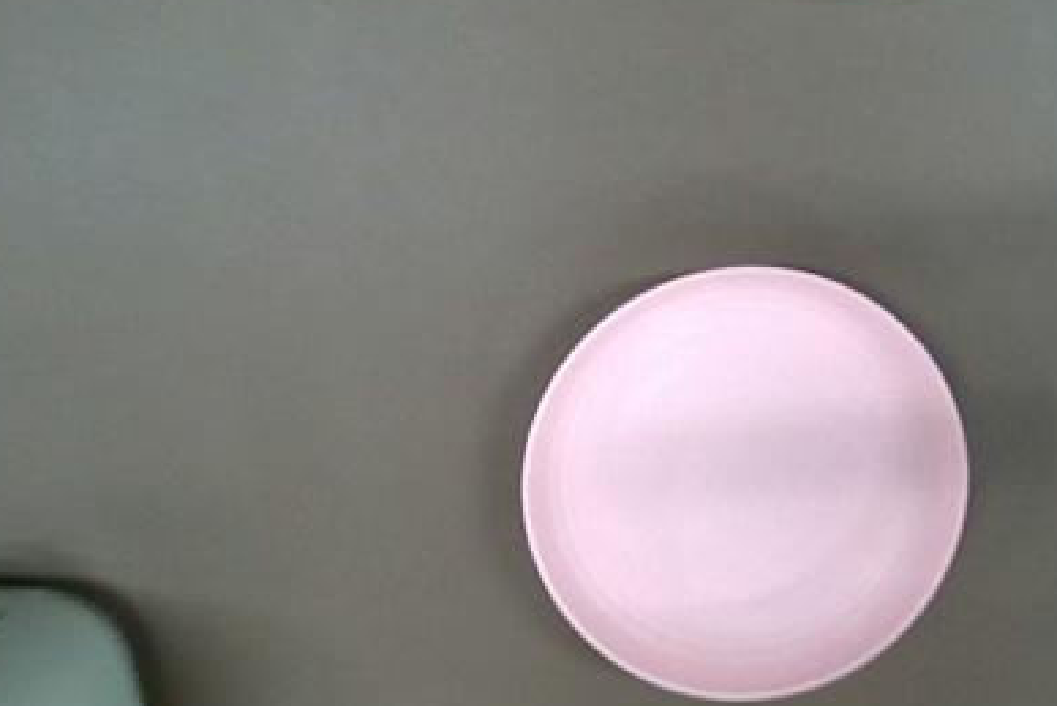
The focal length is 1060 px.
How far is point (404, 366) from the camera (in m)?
0.47
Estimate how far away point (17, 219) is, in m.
0.45
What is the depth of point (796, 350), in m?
0.48
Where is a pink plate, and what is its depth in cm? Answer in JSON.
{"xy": [750, 472], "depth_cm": 49.1}
